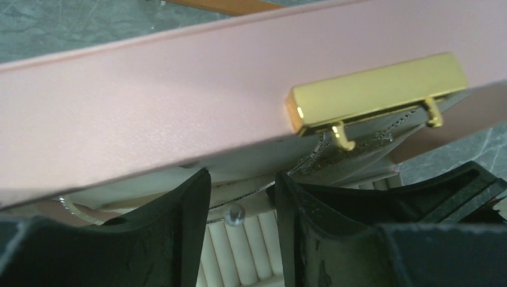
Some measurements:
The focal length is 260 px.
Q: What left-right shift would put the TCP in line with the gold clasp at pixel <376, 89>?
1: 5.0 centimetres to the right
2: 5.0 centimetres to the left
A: 1
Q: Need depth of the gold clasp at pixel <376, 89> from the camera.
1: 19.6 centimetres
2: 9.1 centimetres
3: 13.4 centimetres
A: 2
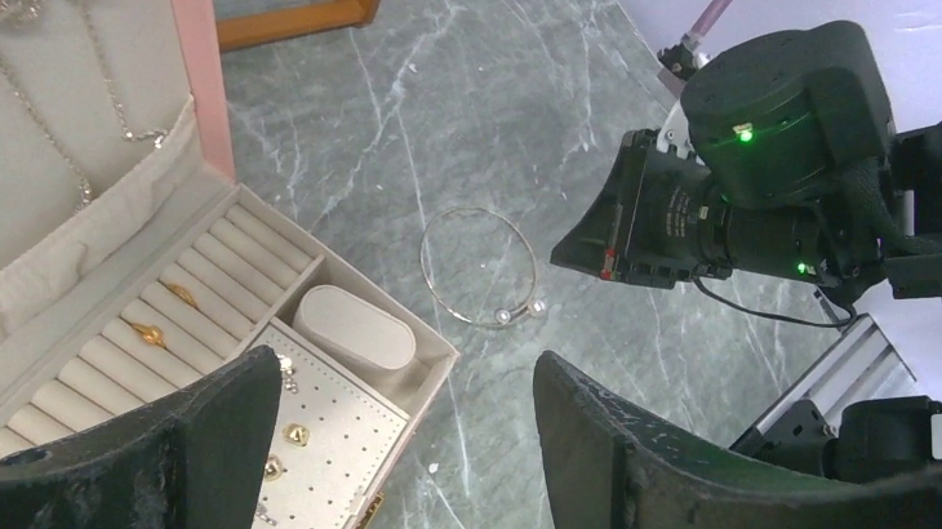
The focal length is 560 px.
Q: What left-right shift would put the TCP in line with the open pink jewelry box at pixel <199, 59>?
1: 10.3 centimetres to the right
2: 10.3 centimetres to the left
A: 2
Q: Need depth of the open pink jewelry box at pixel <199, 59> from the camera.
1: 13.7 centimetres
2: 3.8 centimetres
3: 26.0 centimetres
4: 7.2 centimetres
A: 3
